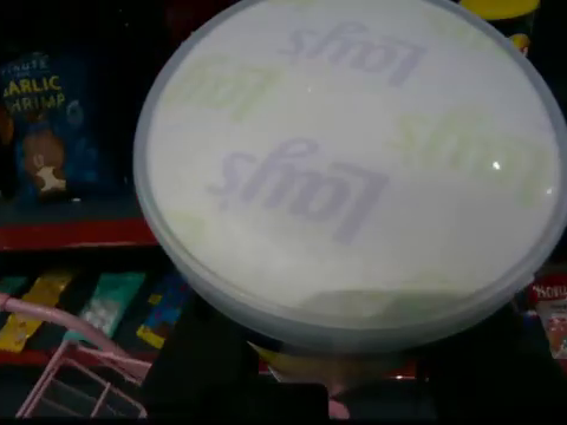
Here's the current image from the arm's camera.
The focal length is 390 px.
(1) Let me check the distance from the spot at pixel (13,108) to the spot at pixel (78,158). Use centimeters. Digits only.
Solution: 14.0
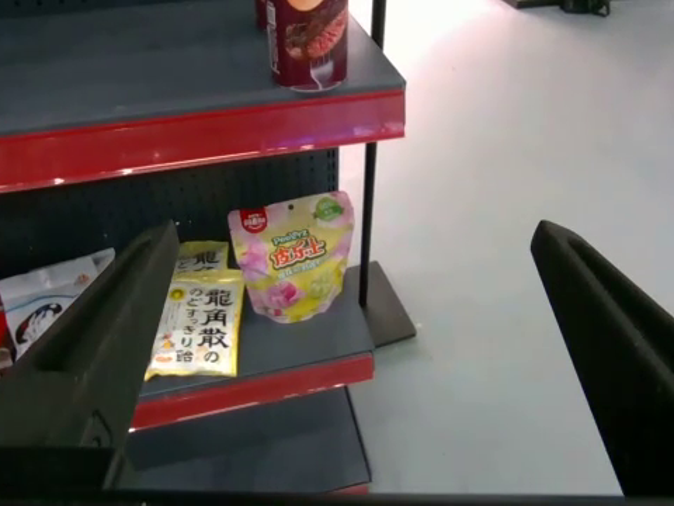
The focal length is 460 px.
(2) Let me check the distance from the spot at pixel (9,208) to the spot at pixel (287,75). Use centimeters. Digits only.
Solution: 58.8
